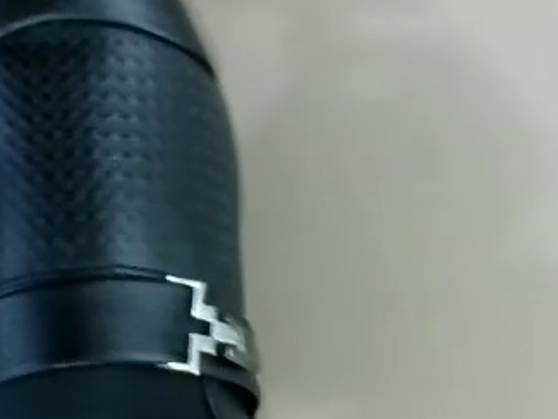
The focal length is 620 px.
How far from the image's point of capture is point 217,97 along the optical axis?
186 millimetres

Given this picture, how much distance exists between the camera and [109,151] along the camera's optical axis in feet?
0.49

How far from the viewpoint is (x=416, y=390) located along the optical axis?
0.24 m

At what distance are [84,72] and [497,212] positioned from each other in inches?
6.19

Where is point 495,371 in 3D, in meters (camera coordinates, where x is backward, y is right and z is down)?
(-0.242, 0.090, 0.065)

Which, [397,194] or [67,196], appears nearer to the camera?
[67,196]

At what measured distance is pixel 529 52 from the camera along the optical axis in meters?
0.22

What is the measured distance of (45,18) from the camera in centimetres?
15.9

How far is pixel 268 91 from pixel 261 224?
0.155ft

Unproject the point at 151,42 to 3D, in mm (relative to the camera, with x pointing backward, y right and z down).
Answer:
(-168, -35, -47)

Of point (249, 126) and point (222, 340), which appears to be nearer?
point (222, 340)

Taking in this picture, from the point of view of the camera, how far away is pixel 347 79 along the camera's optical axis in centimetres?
21.7

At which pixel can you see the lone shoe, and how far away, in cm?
[102, 248], 14.2 cm

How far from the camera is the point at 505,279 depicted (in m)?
0.23

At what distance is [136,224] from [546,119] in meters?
0.16

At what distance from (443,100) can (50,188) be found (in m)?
0.14

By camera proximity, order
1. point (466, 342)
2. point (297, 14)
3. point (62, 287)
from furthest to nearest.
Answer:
point (466, 342) > point (297, 14) > point (62, 287)

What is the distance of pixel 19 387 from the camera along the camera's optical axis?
131mm
